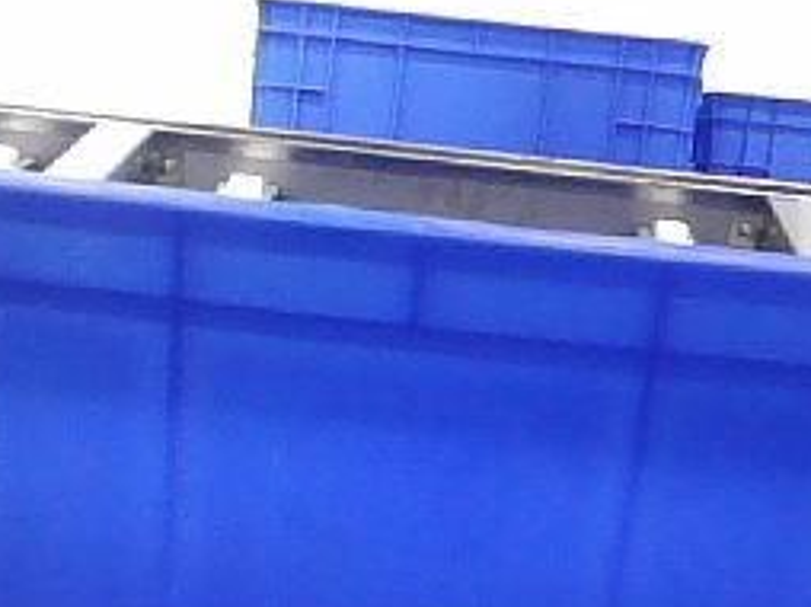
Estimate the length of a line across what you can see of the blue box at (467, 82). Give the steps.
Real size ≈ 42.4 cm
Opposite edges: (257, 61), (698, 107)
Apparent size = √((698 − 257)² + (107 − 61)²) = 443 px
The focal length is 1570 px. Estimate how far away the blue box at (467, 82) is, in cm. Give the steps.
Distance = focal length × real size ÷ apparent size = 1570 × 42.4 ÷ 443 = 150.3 cm
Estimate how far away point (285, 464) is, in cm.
47.3
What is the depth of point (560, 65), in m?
1.50
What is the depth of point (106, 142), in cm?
108.1
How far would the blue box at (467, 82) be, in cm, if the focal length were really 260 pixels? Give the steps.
Distance = focal length × real size ÷ apparent size = 260 × 42.4 ÷ 443 = 24.9 cm
